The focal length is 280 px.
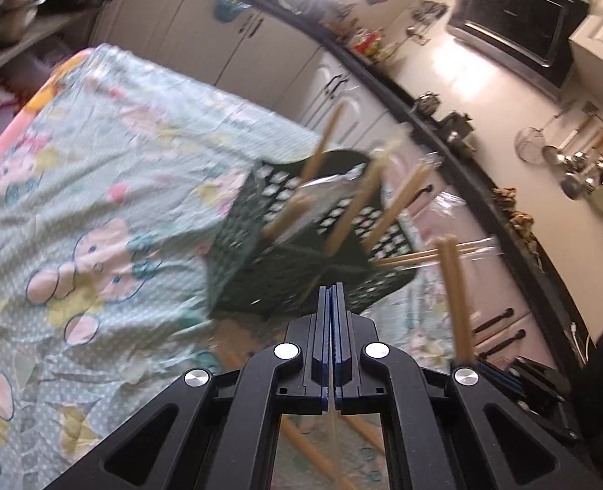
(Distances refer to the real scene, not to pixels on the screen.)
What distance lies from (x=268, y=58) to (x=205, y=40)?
0.377 metres

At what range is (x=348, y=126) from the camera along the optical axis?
3.425ft

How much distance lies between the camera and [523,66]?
80.4 centimetres

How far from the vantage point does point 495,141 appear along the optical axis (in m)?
1.016

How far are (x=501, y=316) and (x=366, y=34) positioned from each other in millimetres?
1844

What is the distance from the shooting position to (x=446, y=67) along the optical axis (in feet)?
4.154

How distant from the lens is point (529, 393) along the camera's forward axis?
4.89 inches

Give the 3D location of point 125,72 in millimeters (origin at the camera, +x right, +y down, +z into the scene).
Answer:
(-303, -277, 341)

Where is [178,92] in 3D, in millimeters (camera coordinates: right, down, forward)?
(-220, -259, 410)

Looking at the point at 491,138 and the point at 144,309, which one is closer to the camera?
the point at 144,309

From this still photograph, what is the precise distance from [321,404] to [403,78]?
1.945 m

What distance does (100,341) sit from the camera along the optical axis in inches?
6.41

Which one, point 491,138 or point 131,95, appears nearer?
point 131,95

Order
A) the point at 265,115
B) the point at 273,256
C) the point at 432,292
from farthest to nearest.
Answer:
the point at 265,115 > the point at 432,292 > the point at 273,256

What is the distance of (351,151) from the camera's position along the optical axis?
0.225 meters

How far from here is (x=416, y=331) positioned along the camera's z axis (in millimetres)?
396

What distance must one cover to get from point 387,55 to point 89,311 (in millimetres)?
2020

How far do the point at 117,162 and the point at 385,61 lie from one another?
1.894 metres

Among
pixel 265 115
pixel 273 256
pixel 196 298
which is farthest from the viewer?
pixel 265 115

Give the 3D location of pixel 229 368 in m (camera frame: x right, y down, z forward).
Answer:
(-0.061, 0.103, 0.215)

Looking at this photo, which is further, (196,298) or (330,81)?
(330,81)

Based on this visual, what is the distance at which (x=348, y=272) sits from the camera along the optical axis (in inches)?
9.23

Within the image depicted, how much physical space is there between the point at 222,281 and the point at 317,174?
4.59 inches
